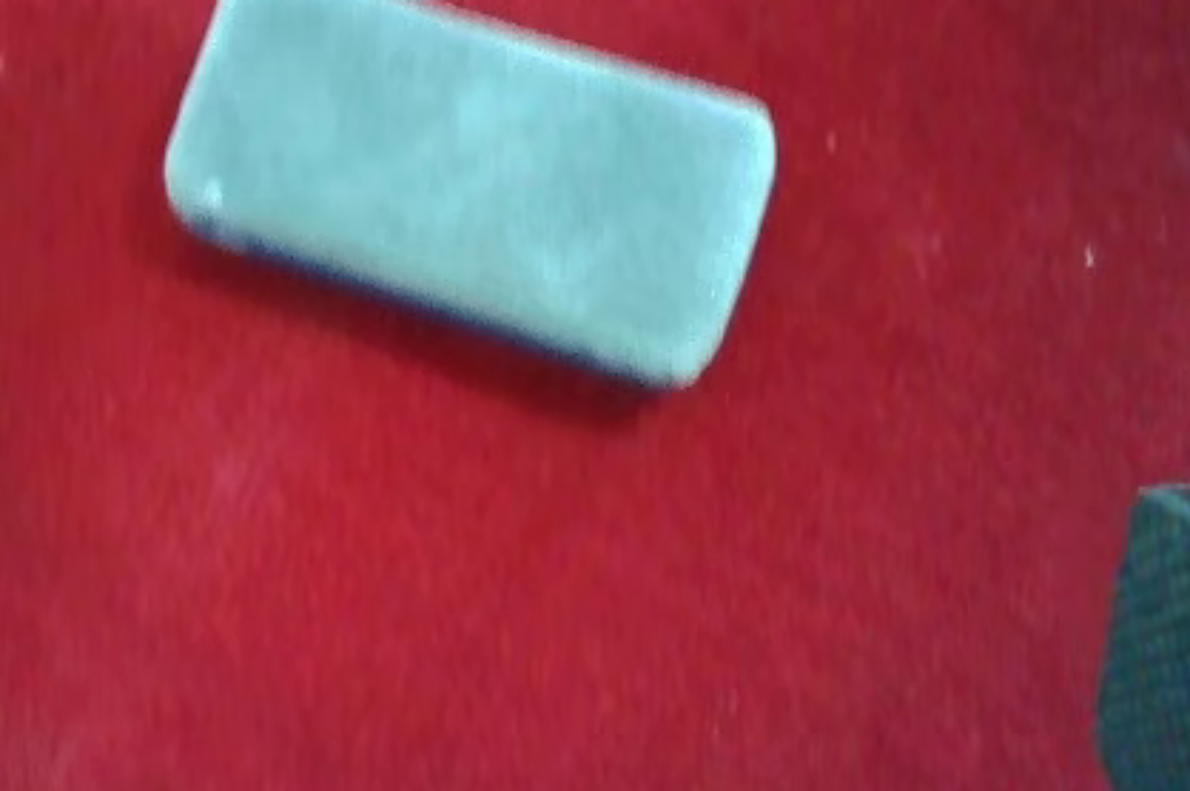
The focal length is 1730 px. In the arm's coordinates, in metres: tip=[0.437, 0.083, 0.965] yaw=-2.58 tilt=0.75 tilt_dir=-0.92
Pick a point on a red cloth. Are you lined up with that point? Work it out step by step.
Red cloth: at (123, 573)
Going straight down, the gripper lands at: (472, 769)
Error right in the picture ≈ -0.065 m
Error up in the picture ≈ 0.039 m
Picture right, in the arm's axes = (cos(yaw), sin(yaw)) = (cos(-2.58), sin(-2.58)) = (-0.846, -0.533)
Picture up, in the arm's axes = (-sin(yaw), cos(yaw)) = (0.533, -0.846)
Move = error right × picture right + error up × picture up = -0.065 × (-0.846, -0.533) + 0.039 × (0.533, -0.846) = (0.076, 0.002) m
New position = tip + move = (0.437, 0.083) + (0.076, 0.002) = (0.513, 0.085) m
Distance to move = √(0.076² + 0.002²) = 0.076 m
Lined up (within 0.02 m)? 0.076 ≥ 0.02, so no
